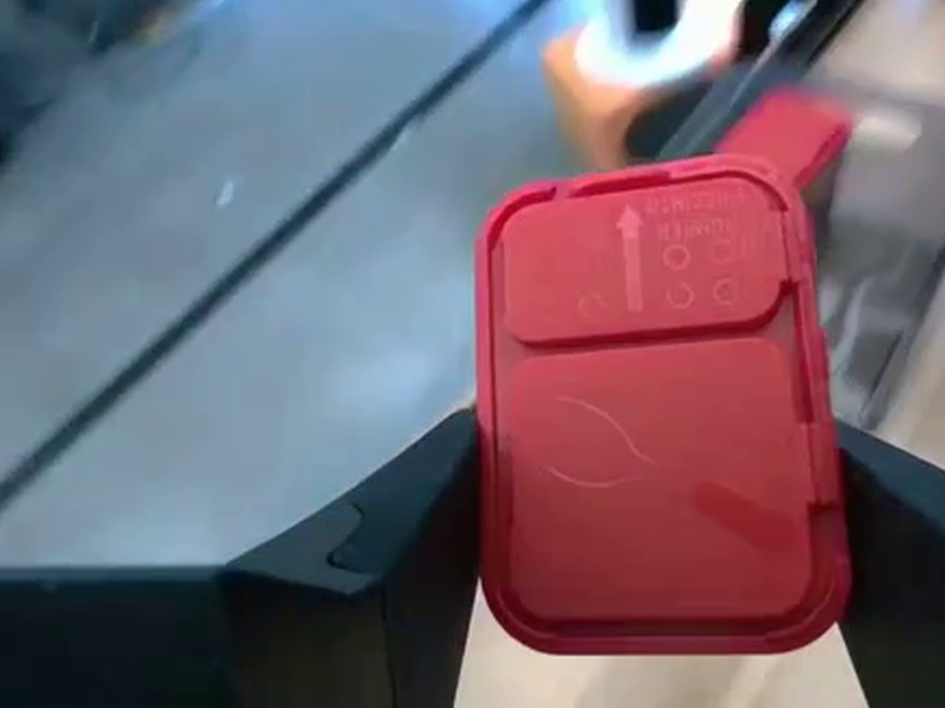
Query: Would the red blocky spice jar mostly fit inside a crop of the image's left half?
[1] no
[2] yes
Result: [1]
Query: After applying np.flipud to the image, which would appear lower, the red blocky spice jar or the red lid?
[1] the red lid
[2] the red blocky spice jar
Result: [1]
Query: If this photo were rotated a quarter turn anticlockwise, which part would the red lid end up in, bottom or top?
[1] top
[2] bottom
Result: [1]
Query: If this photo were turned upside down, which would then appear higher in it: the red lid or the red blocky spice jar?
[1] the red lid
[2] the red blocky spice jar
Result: [2]
